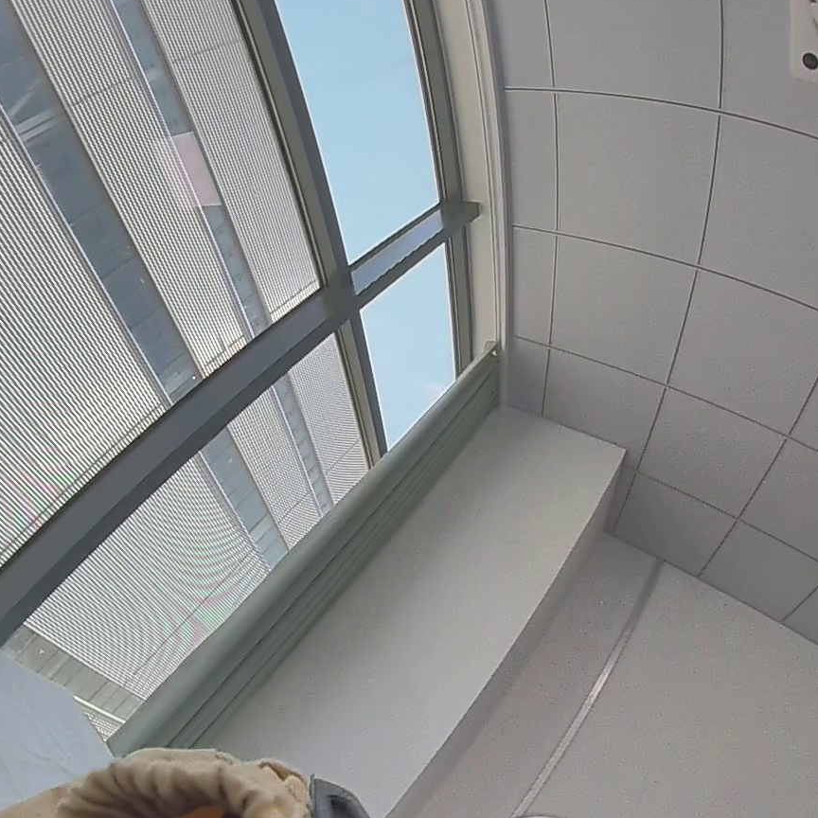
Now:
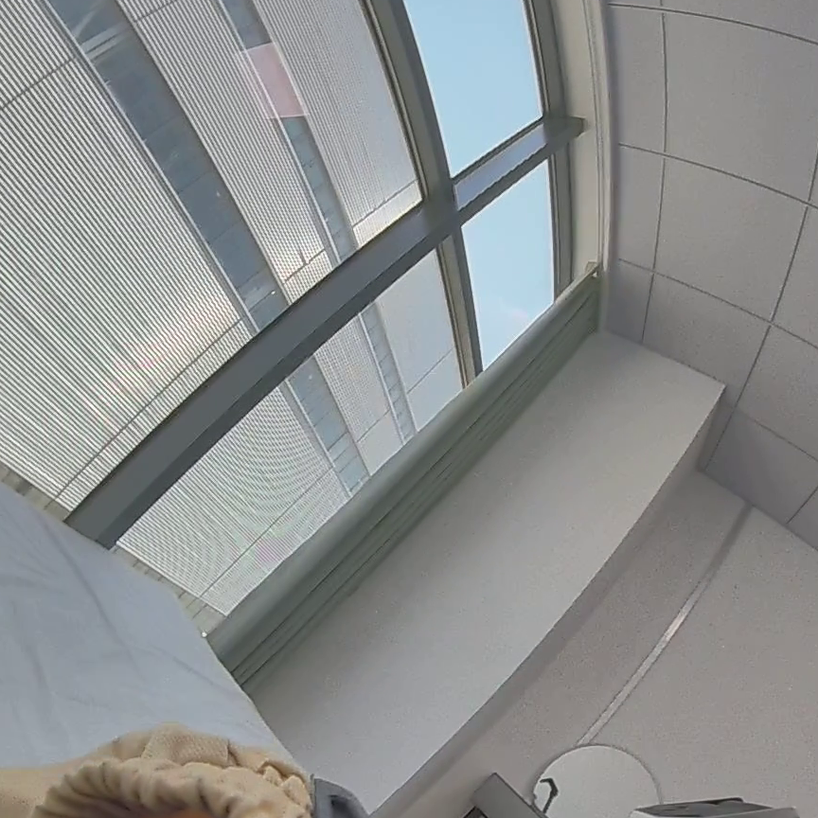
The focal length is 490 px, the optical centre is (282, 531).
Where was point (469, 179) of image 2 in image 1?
[366, 265]
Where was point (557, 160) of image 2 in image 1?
[454, 243]
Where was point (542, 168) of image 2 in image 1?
[439, 252]
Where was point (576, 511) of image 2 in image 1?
[487, 585]
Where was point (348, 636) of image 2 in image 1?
[263, 728]
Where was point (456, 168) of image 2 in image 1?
[354, 256]
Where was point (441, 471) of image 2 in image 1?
[349, 554]
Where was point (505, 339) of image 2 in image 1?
[409, 418]
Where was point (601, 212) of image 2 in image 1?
[497, 293]
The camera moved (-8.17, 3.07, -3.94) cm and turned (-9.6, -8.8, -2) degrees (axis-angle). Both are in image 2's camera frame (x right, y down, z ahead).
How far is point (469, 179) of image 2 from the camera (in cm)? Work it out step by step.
Same point in image 1: (366, 265)
Lens distortion: too large to triangulate
Estimated depth ≈ 152.5 cm
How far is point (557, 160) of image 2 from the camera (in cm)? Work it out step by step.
Same point in image 1: (454, 243)
Lens distortion: too large to triangulate
Estimated depth ≈ 174.9 cm
